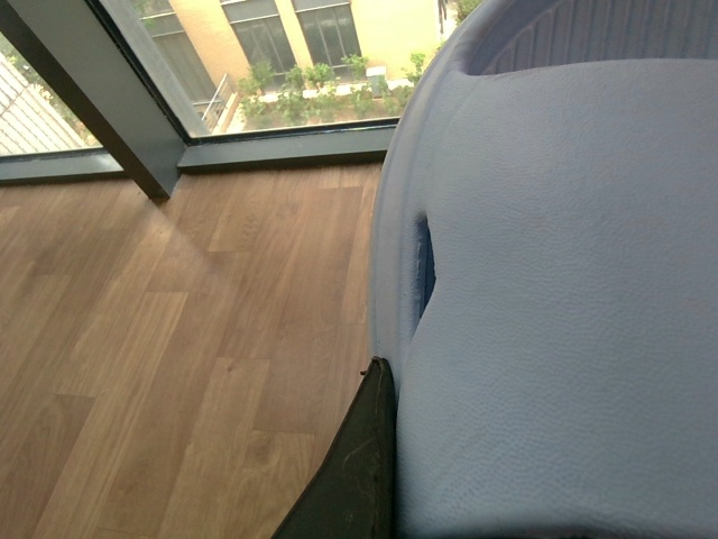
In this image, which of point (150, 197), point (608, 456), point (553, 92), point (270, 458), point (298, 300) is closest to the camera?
point (608, 456)

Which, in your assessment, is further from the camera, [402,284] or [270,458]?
[270,458]

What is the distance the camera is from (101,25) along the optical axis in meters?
0.909

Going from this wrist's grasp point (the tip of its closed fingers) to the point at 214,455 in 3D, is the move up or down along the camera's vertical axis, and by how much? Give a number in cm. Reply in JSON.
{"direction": "down", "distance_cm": 25.6}

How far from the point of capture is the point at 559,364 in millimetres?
65

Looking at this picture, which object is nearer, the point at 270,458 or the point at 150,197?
the point at 270,458

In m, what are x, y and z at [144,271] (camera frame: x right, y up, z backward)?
(-0.463, 0.009, -0.963)

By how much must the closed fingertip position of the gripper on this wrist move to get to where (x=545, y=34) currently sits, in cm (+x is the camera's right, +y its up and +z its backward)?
(4.4, 8.9, -2.3)

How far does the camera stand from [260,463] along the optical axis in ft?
2.168

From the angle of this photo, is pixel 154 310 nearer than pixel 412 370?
No

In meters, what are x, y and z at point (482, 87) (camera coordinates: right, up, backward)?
(0.025, 0.038, -0.091)

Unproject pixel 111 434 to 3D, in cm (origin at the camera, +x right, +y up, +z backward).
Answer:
(-42.1, -27.0, -75.8)

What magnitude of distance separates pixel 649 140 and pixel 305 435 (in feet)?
2.175

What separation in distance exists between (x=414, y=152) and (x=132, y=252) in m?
1.045

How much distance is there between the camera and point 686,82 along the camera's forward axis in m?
0.073

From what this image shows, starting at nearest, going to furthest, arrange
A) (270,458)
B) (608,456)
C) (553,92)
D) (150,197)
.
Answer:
(608,456) → (553,92) → (270,458) → (150,197)

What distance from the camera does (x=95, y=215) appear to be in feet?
3.651

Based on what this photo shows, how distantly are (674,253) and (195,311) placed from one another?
88.2 cm

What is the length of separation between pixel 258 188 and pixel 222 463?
59.5 cm

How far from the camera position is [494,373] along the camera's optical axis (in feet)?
0.222

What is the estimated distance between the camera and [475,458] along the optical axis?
0.063 m

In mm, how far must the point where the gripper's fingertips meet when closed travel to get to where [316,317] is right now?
694

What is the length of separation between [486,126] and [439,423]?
0.180 feet

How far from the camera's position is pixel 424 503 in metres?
0.064

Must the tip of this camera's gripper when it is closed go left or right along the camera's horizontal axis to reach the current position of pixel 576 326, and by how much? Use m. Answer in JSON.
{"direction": "right", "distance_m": 0.023}

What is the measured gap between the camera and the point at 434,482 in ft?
0.212
